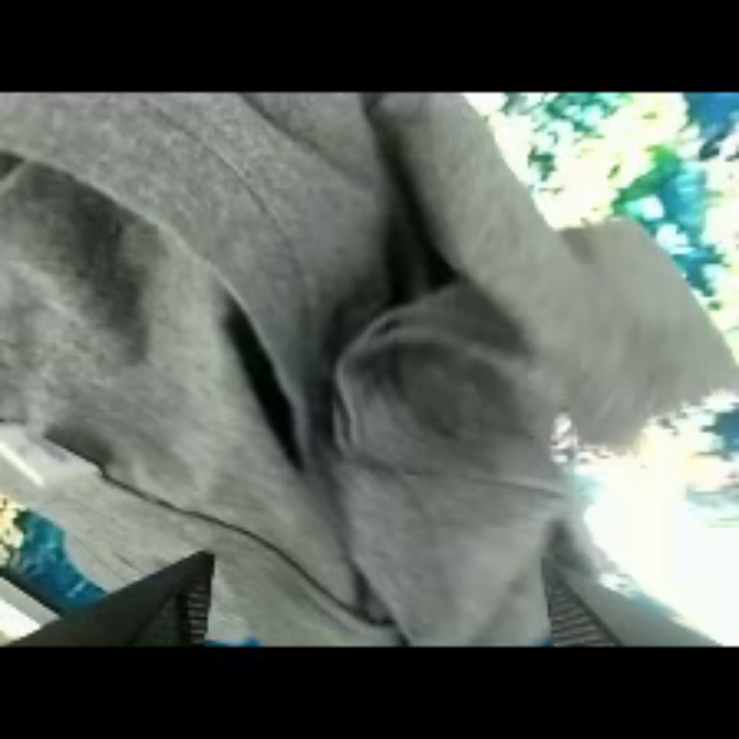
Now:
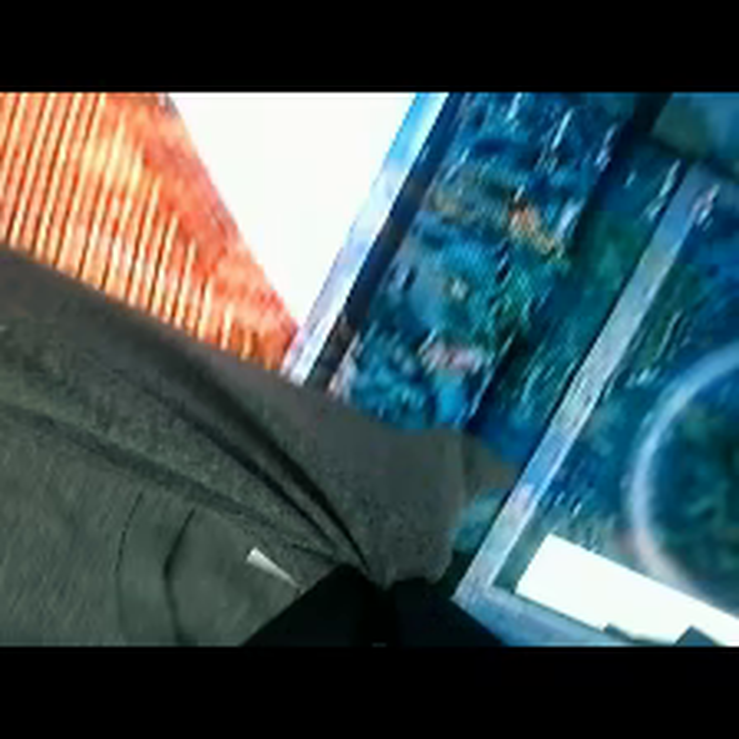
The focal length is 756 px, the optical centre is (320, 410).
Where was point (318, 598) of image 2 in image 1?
on the gripper
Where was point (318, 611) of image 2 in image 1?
on the gripper
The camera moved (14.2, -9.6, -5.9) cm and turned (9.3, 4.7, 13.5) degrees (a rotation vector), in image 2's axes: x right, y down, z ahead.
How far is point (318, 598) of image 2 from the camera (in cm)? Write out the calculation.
Same point in image 1: it moves with the camera, so can't triangulate
Depth ≈ 13.1 cm
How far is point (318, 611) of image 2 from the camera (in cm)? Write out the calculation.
Same point in image 1: it moves with the camera, so can't triangulate
Depth ≈ 12.4 cm
